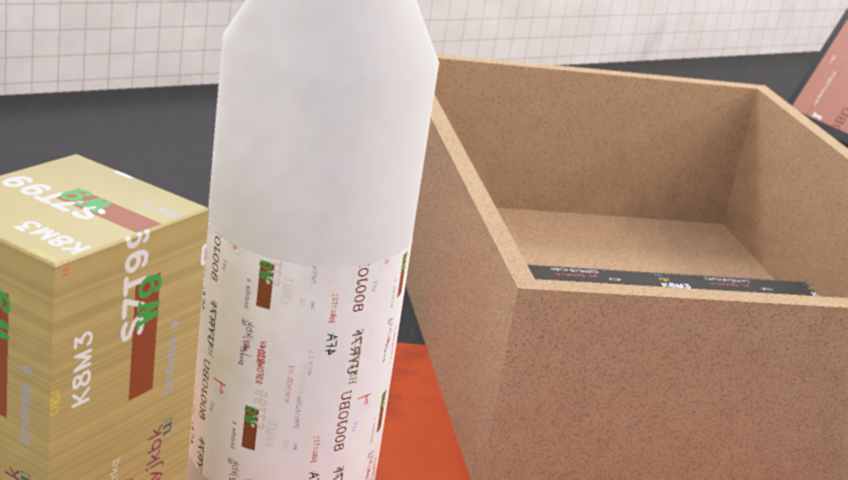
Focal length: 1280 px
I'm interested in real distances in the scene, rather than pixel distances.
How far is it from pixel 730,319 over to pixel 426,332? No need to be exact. 223 mm
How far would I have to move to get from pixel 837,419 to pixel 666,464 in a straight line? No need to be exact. 93 mm
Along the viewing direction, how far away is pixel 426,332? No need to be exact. 798 mm
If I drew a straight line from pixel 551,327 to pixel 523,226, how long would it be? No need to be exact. 378 mm
